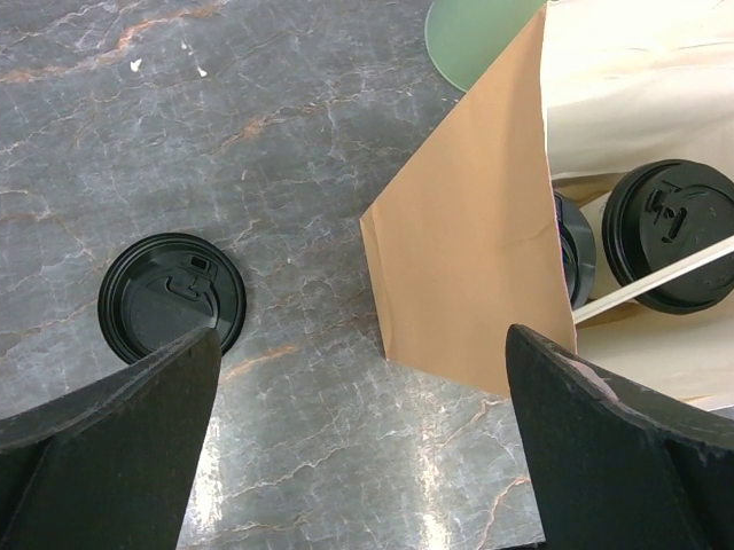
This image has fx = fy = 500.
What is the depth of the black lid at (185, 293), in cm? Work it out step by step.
Actual size: about 9.2 cm
Opposite edges: (98, 303), (244, 287)
Size in the image = sqrt((244 - 98)^2 + (303 - 287)^2) = 147 px
Depth = focal length * actual size / size in the image = 500 * 9.2 / 147 = 31.3 cm
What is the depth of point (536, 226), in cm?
14.1
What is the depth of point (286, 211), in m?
0.375
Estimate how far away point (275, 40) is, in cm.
38.8
